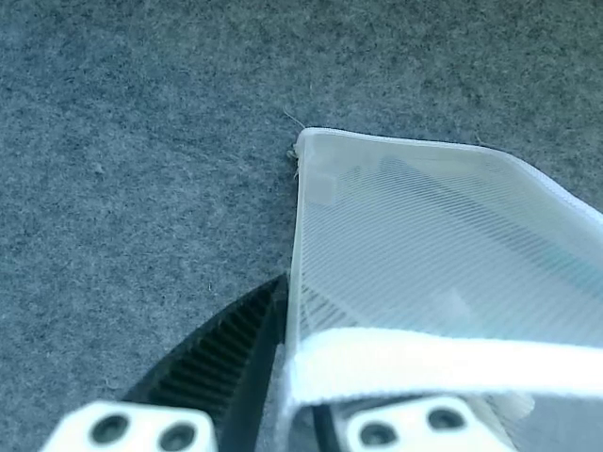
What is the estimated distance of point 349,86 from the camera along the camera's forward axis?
276 mm

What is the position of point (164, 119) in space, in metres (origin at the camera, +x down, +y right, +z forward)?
(-0.068, -0.088, 0.274)

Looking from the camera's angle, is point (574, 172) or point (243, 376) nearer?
point (243, 376)

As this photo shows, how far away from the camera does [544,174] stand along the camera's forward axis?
0.891ft

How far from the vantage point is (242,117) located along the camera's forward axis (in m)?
0.27

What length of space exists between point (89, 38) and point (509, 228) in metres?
0.29

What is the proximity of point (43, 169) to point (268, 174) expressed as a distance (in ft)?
0.47

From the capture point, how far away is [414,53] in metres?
0.28

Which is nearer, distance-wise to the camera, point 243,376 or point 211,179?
point 243,376

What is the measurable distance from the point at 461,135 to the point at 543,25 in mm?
93

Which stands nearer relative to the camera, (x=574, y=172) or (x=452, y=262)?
(x=452, y=262)

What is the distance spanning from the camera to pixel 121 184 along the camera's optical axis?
0.27 meters

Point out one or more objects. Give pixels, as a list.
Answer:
- mesh pouch [433, 245]

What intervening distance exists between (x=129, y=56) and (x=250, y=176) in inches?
4.36

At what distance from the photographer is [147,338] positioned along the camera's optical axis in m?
0.26

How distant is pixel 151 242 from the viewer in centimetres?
26.7

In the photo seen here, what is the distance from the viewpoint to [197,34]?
278mm

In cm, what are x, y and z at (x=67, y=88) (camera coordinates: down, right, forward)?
(-8.8, -15.1, 27.5)
